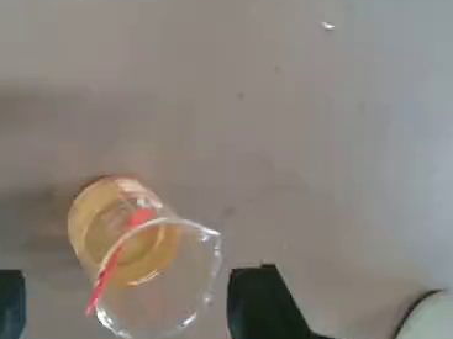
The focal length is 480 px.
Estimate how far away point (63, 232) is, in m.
0.347
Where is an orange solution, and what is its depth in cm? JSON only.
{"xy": [115, 228], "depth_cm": 28.5}
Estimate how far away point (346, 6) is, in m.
0.395
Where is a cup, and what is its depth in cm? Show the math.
Position in the image: (145, 263)
Edges: (68, 219), (204, 307)
Apparent size = √((204 - 68)² + (307 - 219)²) = 162 px
Real size ≈ 11.0 cm
Distance from the camera = focal length · real size / apparent size = 480 · 11.0 / 162 = 32.6 cm
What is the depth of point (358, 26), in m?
0.404
